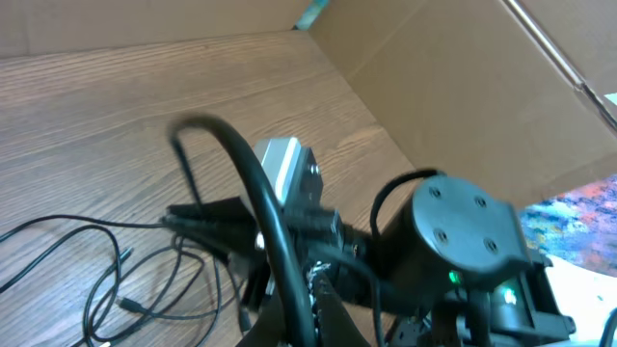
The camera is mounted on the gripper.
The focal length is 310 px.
1. Looking at this photo, what's the depth of the point at (462, 139) (mm)?
Looks like 875 mm.
2. Looking at this photo, what's the depth of the point at (54, 249) (mm)?
Looks like 386 mm.
3. Looking at this photo, what's the depth of the point at (483, 198) (mm)?
Looks like 183 mm.
4. Looking at this photo, what's the depth of the point at (296, 331) (mm)?
Looks like 63 mm.
5. Looking at this photo, what's the depth of the point at (503, 230) (mm)?
Looks like 172 mm.
6. Looking at this photo, what's the depth of the point at (347, 41) (mm)?
Looks like 957 mm.
